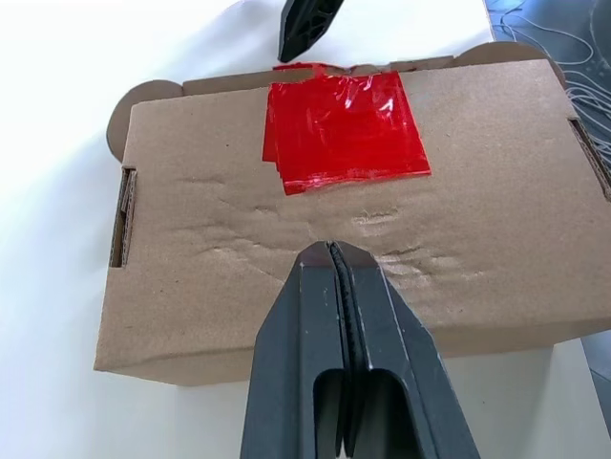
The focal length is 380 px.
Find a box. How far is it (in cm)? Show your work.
Pixel: (240, 259)
Edge pixels: (127, 238), (600, 187)
Span in the image = √((600 - 127)² + (238 - 187)²) = 476 px
Physical span ≈ 14.7 cm
Depth = focal length × physical span / span in the image = 380 × 14.7 / 476 = 11.7 cm
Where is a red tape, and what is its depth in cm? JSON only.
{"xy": [344, 129], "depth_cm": 12.8}
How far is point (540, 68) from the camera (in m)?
0.137
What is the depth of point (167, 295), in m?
0.106
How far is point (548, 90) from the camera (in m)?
0.132
